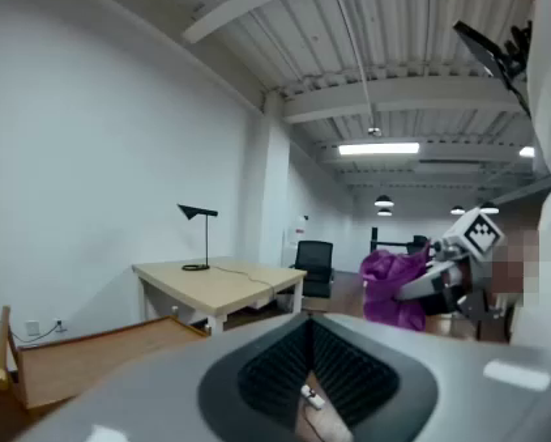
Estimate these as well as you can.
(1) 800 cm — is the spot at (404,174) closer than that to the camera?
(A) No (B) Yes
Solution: B
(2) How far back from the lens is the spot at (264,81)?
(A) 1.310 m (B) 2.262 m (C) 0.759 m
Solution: B
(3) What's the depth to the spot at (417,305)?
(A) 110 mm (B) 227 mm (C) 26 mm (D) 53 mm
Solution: B
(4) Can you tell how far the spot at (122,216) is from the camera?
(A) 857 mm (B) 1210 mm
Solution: B
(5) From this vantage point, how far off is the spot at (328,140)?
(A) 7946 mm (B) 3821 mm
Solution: B
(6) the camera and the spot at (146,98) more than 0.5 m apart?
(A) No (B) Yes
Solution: B
